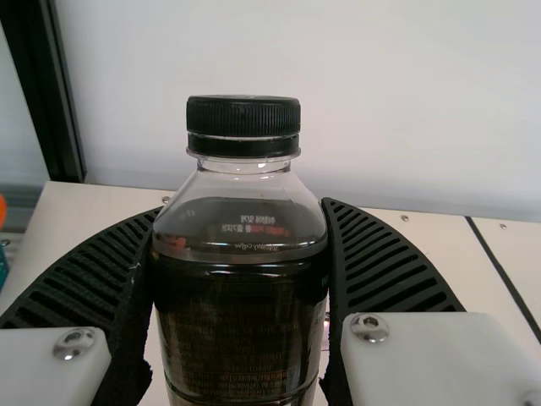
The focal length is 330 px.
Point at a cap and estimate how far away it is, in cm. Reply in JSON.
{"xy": [228, 126], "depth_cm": 9.4}
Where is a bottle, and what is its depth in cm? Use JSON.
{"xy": [239, 274], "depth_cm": 8.7}
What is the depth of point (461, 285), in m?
0.532
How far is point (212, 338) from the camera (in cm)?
9.3
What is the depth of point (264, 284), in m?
0.089
